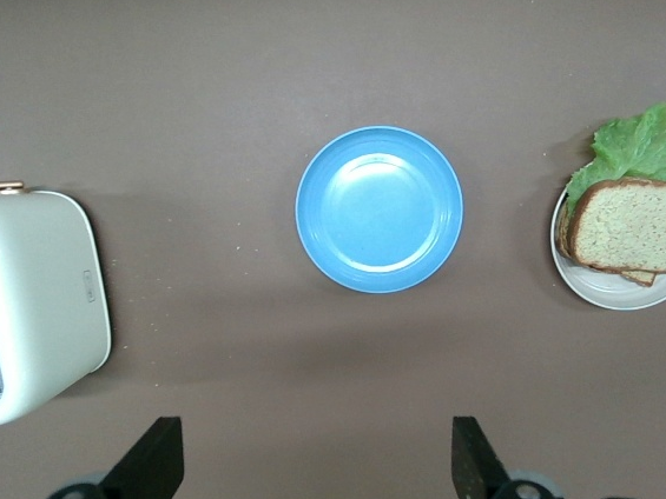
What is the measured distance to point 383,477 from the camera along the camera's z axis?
2.005 feet

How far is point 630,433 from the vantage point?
593 millimetres

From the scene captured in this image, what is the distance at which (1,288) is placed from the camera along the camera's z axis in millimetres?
423

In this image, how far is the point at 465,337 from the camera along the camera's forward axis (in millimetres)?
582

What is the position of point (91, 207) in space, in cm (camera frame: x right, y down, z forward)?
(-29.9, -5.2, 57.3)

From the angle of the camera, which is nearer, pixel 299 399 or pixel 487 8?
pixel 487 8

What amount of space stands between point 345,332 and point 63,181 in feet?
1.304

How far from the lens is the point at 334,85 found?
54.5cm

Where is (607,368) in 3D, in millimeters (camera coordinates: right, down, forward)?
(361, 157, 582)

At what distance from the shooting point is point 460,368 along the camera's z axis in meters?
0.588

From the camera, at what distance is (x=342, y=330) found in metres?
0.585

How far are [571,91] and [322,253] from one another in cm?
35.9

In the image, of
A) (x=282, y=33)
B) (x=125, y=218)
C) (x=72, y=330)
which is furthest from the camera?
(x=125, y=218)

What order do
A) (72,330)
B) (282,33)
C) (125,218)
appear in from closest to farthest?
(72,330) → (282,33) → (125,218)

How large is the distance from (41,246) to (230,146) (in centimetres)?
22.8

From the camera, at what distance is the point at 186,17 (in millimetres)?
539

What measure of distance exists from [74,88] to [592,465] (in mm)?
822

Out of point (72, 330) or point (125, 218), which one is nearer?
point (72, 330)

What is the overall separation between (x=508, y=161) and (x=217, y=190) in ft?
1.176

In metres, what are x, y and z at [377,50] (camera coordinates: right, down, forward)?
(0.053, -0.236, 0.538)

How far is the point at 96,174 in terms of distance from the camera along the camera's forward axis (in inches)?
22.33

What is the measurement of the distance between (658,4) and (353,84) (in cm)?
37.0
